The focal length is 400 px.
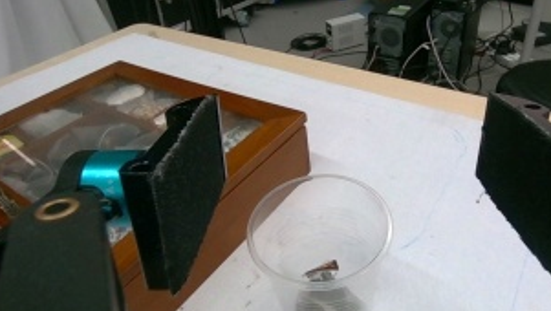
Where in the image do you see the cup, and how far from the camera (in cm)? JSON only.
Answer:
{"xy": [321, 253], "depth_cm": 23.9}

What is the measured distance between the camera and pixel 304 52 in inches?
86.10

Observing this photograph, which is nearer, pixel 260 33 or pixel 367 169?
pixel 367 169

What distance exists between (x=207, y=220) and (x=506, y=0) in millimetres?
3007

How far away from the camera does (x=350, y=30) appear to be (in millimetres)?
2051

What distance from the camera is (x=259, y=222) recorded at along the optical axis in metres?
0.206

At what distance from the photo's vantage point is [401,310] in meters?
0.247

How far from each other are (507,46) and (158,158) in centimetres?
220.0

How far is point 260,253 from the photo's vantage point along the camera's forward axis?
20.2cm

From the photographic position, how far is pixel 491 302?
240 millimetres

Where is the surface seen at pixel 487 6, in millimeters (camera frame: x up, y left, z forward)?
(965, -1372, 2398)

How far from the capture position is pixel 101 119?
0.383 m

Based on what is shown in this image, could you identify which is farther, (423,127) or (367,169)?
(423,127)

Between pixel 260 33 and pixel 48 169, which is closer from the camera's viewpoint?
pixel 48 169

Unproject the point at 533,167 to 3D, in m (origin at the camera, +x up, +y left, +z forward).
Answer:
(-0.003, -0.056, 0.081)

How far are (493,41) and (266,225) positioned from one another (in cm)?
210.2

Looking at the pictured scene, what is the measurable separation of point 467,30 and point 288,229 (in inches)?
67.15

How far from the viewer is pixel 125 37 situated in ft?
2.293

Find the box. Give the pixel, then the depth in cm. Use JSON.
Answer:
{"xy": [253, 150], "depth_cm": 29.5}
